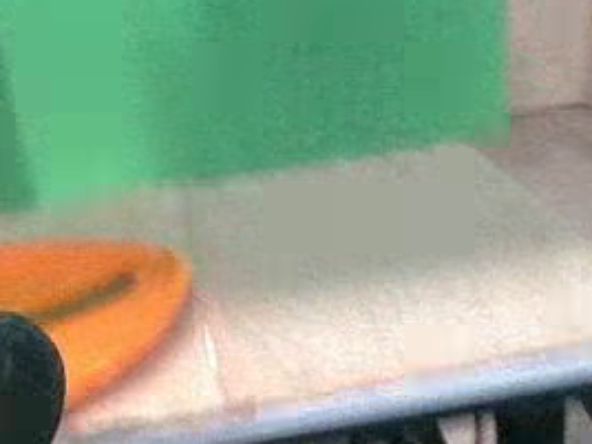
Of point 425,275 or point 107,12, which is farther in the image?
point 107,12

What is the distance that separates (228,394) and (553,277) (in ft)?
0.646

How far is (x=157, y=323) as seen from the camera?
1.524 ft

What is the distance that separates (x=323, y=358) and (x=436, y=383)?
5.9 centimetres

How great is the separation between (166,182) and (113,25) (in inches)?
4.89

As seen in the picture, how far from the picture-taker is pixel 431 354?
43.1cm

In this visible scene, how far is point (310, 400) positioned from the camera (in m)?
0.403

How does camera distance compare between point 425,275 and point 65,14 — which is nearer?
point 425,275

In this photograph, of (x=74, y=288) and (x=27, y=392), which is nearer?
(x=27, y=392)

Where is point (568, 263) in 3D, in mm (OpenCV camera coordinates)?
(153, 24, 509)

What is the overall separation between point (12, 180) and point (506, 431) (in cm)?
41.1

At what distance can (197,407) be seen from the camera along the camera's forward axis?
0.405 m

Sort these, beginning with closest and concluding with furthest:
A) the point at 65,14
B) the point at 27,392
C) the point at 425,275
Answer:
the point at 27,392, the point at 425,275, the point at 65,14

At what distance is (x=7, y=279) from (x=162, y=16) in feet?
0.745

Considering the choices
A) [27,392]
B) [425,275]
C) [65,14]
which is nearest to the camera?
[27,392]

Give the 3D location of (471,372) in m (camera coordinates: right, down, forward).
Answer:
(0.081, 0.070, 0.412)

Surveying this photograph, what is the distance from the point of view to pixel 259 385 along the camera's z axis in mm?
420

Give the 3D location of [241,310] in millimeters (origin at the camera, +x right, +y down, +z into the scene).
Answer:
(-30, 50, 496)

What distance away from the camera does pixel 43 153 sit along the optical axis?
0.678 metres

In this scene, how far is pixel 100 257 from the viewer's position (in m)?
0.559

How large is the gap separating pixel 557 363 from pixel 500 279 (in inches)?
3.64

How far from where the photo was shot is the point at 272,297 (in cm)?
50.7

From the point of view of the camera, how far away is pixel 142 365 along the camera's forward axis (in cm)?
44.8
